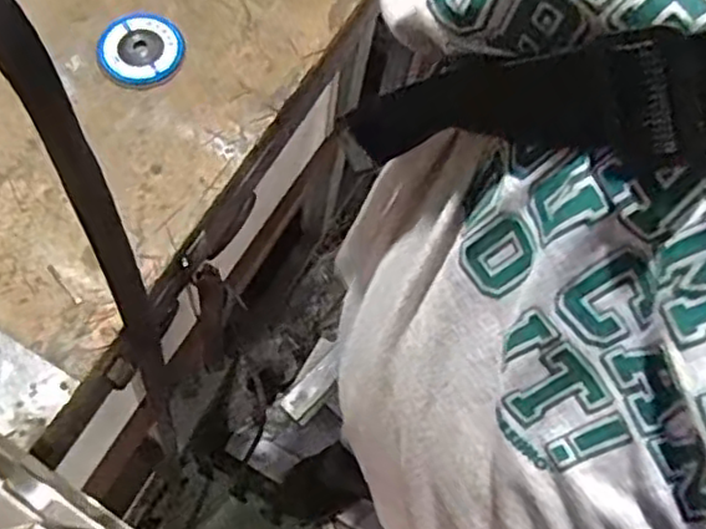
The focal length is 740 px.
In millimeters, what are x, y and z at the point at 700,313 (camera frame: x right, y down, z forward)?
(100, 14, 225)

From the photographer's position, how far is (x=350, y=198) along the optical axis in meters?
1.547

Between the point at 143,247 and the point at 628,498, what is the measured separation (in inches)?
21.12

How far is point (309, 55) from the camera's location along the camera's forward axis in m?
0.815

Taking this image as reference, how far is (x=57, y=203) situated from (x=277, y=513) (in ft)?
2.789

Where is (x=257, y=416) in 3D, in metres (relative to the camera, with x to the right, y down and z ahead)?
(-0.186, 0.294, 1.424)

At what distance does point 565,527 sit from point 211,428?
1173 mm

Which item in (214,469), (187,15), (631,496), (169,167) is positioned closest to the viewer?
(631,496)

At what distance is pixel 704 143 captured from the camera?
8.25 inches

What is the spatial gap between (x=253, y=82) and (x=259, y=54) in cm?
3.7

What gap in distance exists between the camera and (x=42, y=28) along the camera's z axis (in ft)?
2.547

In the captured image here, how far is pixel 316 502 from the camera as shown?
1387 mm

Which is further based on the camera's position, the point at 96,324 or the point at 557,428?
the point at 96,324

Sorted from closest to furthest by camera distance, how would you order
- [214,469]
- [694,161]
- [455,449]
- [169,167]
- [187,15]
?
[694,161] < [455,449] < [169,167] < [187,15] < [214,469]

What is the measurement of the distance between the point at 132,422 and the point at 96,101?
425 mm

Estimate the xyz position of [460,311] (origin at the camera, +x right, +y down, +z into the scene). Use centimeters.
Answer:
(4.3, 1.9, 30.8)

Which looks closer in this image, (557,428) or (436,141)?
(557,428)

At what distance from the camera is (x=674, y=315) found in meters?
0.230

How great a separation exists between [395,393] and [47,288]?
44.9 cm

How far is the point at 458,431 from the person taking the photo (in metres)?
0.327

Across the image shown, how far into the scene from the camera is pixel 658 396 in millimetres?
251

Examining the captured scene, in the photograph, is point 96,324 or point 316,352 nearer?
point 96,324

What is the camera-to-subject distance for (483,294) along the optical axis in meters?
0.298
